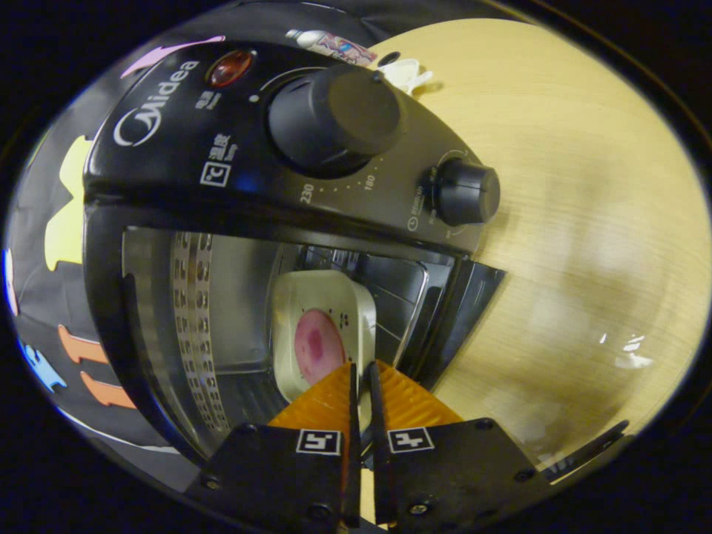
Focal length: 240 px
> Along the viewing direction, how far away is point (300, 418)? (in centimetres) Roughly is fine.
about 8 centimetres
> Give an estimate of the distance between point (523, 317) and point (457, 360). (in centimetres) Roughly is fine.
about 7 centimetres
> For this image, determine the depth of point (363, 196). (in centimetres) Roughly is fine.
about 7 centimetres
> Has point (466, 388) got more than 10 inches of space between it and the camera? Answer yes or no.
no
